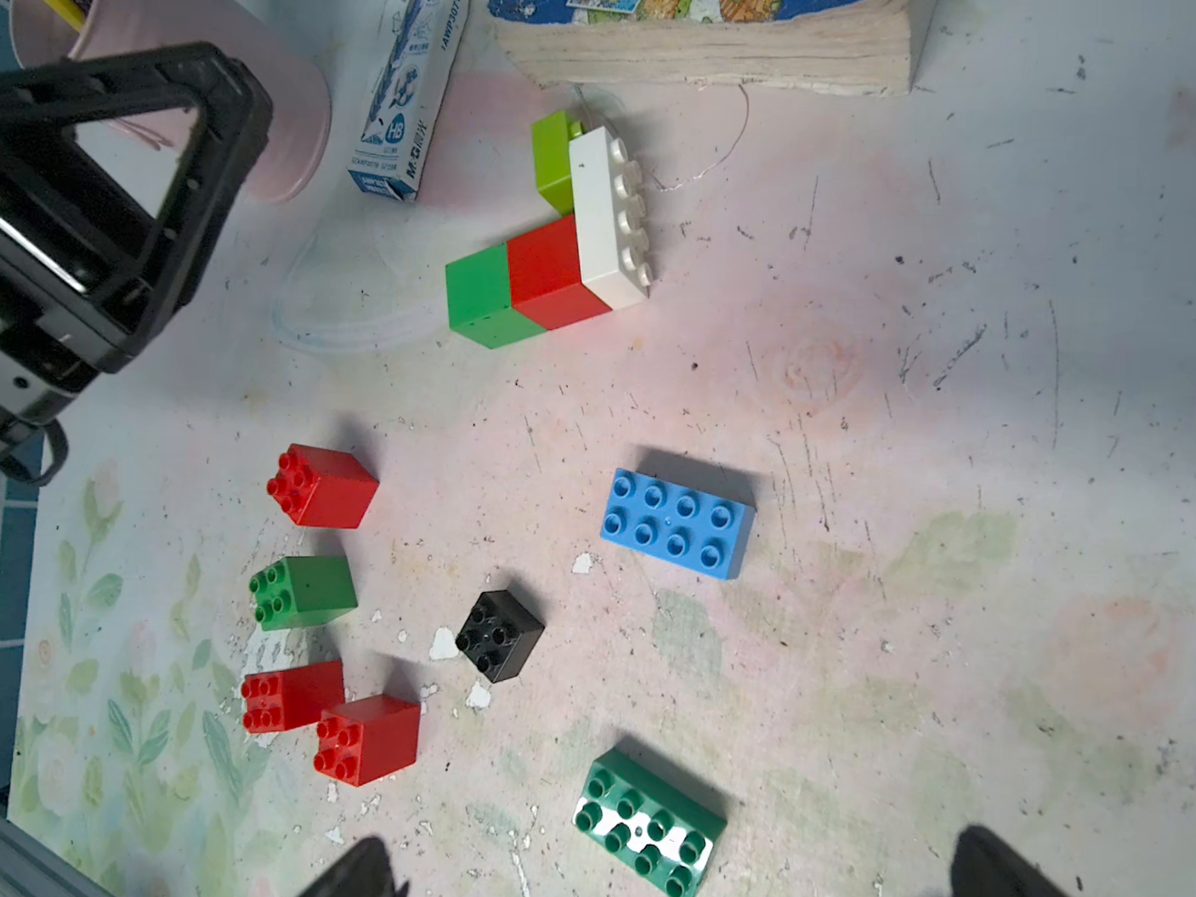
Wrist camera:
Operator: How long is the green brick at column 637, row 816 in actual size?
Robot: around 6.2 cm
